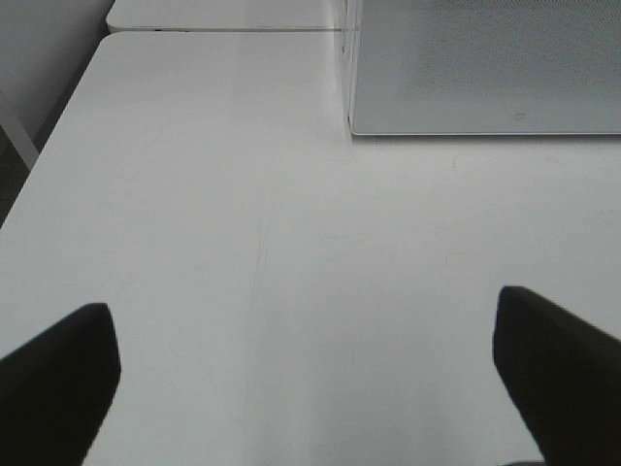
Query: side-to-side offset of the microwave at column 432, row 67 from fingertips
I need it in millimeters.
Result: right by 124 millimeters
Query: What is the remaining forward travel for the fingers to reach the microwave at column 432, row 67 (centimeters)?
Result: 37.9 centimeters
